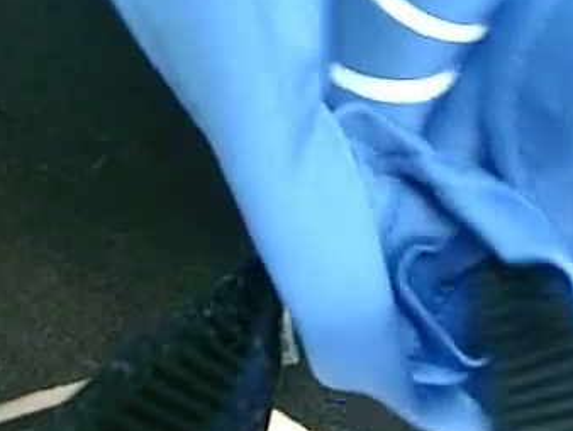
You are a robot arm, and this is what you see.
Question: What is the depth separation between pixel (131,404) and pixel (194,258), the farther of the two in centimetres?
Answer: 9.4

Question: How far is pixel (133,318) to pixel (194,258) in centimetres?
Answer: 2.5

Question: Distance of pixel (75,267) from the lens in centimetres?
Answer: 19.6

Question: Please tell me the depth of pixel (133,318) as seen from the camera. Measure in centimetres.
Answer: 20.2

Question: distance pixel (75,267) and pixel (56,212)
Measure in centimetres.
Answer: 1.5

